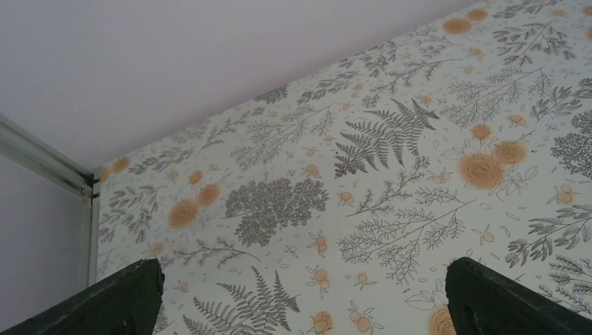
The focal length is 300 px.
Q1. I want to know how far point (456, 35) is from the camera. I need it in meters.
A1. 0.458 meters.

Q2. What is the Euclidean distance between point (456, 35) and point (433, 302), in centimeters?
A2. 39.2 centimeters.

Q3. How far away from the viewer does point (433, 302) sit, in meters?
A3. 0.279 meters.

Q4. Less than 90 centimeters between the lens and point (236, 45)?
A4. Yes.

